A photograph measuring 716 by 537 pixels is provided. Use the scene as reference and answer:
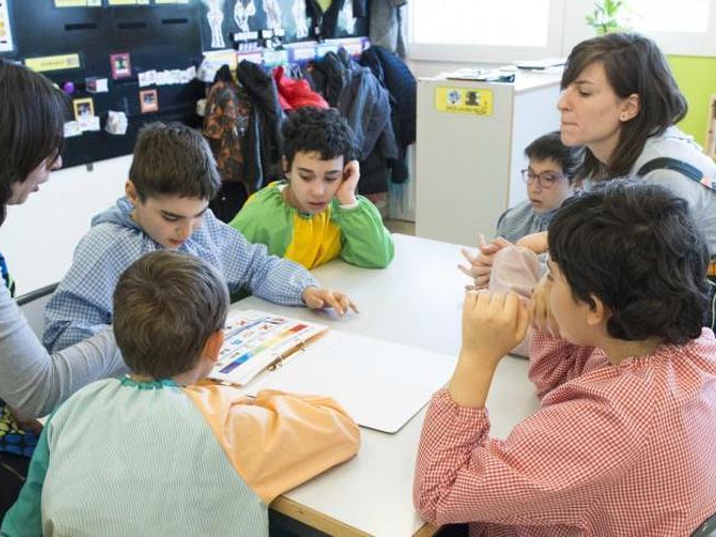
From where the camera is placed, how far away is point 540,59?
421 cm

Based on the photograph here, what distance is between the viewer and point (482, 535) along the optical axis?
120cm

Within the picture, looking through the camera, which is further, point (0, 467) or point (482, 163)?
point (482, 163)

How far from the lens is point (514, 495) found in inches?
38.5

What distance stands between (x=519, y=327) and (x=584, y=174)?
3.64ft

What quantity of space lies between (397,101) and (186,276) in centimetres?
351

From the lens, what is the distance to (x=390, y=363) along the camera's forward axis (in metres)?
1.51

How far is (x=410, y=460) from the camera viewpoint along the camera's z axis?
3.97 ft

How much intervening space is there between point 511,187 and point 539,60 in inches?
47.2

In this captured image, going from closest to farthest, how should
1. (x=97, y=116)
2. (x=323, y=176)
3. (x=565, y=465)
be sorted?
(x=565, y=465), (x=323, y=176), (x=97, y=116)

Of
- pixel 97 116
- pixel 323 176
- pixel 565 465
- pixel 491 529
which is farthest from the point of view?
pixel 97 116

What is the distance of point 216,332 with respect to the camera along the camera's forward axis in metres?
1.21

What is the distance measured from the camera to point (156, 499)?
1028mm

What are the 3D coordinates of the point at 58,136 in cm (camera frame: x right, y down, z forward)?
(-53, -23, 136)

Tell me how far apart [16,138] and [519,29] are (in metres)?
3.57

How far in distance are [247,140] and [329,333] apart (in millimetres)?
2183

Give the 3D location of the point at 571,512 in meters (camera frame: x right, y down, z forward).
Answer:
(0.28, 0.32, 1.02)

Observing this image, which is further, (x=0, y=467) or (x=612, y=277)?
(x=0, y=467)

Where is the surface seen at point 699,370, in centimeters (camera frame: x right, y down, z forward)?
(45, 14, 103)

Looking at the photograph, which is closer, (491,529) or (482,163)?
(491,529)

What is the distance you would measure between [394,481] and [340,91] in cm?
326

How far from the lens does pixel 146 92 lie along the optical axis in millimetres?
3398

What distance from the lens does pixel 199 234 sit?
6.23ft
